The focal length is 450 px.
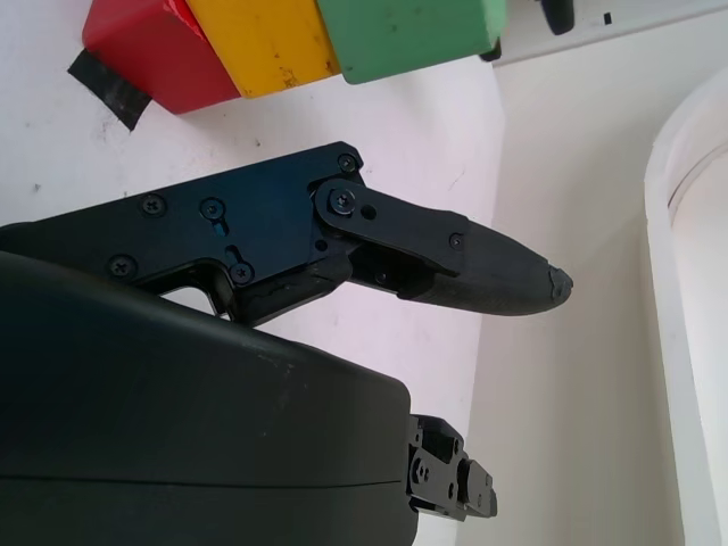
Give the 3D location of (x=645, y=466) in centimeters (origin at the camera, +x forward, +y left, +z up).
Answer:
(71.0, -43.7, -31.0)

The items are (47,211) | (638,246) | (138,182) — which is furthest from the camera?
(638,246)

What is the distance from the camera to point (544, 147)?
127.3 cm

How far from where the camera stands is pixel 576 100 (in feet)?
4.417

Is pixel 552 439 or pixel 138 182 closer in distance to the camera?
pixel 138 182

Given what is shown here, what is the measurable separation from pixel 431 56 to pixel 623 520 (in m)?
0.789

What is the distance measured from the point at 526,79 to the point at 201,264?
1.667 metres

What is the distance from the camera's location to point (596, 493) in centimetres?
71.6

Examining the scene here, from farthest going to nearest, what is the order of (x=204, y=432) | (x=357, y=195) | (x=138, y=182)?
1. (x=138, y=182)
2. (x=357, y=195)
3. (x=204, y=432)

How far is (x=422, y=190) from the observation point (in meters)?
0.500

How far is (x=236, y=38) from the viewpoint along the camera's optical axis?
15.9 centimetres

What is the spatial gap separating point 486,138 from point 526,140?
0.601m

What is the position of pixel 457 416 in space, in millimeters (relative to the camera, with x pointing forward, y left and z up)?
(587, -111, -188)

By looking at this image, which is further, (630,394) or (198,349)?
(630,394)

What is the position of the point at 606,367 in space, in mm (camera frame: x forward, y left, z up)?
(826, -434, -175)

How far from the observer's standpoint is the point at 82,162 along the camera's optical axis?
0.560 feet

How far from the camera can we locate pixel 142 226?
0.244ft

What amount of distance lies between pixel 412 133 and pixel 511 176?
2.801ft

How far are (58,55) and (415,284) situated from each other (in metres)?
0.164

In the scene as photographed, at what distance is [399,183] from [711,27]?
1.451 m

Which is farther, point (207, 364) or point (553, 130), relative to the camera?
point (553, 130)

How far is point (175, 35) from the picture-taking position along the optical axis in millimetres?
161

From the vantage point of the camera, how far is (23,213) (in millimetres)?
152
